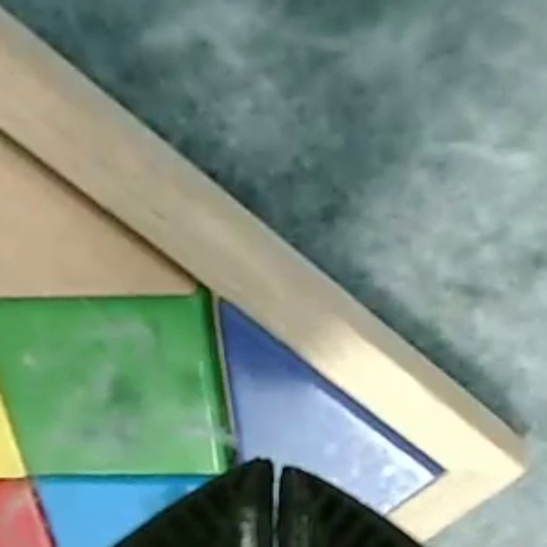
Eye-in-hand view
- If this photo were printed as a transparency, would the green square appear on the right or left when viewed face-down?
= right
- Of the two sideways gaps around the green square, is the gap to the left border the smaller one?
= yes
